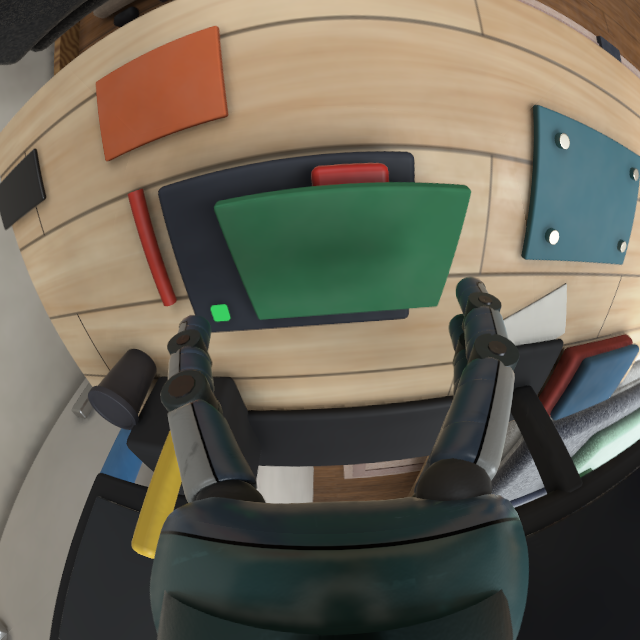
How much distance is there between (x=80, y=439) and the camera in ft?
1.690

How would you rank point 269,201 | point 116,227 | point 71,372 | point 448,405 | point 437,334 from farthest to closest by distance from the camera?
point 71,372, point 448,405, point 437,334, point 116,227, point 269,201

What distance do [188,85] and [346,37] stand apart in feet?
0.424

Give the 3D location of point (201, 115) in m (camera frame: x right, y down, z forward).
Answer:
(-0.093, -0.161, 0.158)

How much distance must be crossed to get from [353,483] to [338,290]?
2.476m

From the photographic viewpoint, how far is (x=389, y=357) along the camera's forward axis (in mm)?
304

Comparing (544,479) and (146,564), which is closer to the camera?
(146,564)

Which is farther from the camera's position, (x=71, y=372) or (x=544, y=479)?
(x=71, y=372)

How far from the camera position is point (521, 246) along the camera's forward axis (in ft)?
0.726

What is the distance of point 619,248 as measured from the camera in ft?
0.620

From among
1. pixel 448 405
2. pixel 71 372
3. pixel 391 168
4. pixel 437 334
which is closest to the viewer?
pixel 391 168

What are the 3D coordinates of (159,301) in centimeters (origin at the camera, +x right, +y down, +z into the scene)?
(-17.7, -2.0, 26.4)

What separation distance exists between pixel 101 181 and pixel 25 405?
0.916m

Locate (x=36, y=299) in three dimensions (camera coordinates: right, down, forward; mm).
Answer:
(-994, -72, 581)

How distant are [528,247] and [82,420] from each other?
42.47 inches

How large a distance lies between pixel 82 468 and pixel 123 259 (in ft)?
2.105

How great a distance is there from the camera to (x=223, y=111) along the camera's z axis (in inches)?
6.22

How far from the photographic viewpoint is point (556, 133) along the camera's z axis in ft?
0.466

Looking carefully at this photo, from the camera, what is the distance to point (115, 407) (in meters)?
0.240

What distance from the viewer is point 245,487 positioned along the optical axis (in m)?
0.054

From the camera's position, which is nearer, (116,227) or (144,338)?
(116,227)

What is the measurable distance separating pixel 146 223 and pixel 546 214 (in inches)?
15.09

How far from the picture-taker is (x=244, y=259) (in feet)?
0.519
